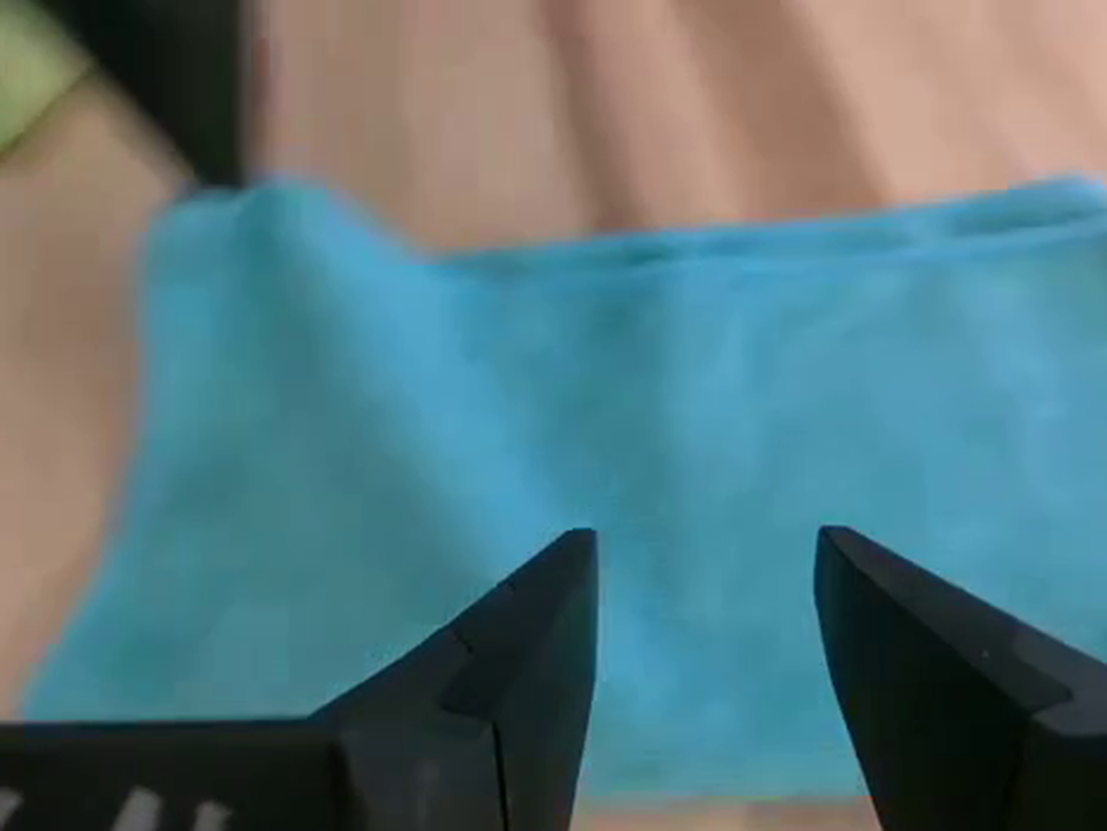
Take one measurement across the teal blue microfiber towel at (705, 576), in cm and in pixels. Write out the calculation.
Physical size: about 14.7 cm
Edge pixels: (704, 231), (706, 795)
Size in pixels = sqrt((706 - 704)^2 + (795 - 231)^2) = 564 px
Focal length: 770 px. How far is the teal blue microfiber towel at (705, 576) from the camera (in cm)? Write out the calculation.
Depth = focal length * physical size / size in pixels = 770 * 14.7 / 564 = 20.1 cm
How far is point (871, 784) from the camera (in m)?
0.087
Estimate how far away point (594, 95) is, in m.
0.244
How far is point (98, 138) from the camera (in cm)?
24.4
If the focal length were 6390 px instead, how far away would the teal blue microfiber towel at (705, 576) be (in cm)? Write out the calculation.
Depth = focal length * physical size / size in pixels = 6390 * 14.7 / 564 = 166.5 cm
